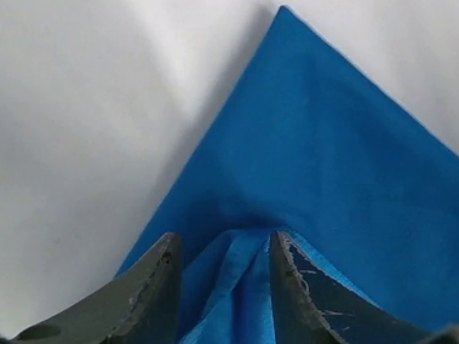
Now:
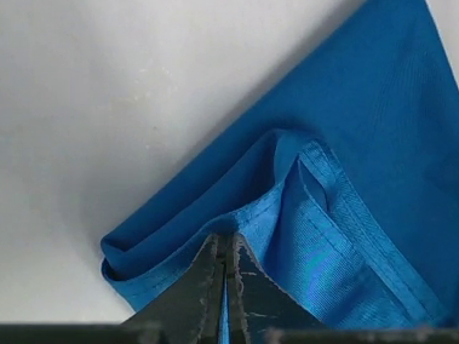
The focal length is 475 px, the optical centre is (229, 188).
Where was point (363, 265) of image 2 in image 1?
hidden
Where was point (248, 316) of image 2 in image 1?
on the gripper
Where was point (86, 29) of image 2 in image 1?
out of view
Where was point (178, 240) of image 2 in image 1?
hidden
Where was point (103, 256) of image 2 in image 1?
out of view
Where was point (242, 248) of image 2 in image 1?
on the gripper
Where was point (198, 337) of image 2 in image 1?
on the gripper
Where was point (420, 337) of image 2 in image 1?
on the gripper
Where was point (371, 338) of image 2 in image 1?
on the gripper
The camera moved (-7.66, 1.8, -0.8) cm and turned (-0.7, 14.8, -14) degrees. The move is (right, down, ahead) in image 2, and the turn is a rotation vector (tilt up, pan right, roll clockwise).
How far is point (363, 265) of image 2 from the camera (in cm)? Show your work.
Match in image 1: hidden, so can't triangulate
Depth ≈ 21.6 cm
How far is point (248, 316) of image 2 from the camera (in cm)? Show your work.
Match in image 1: it moves with the camera, so can't triangulate
Depth ≈ 8.3 cm
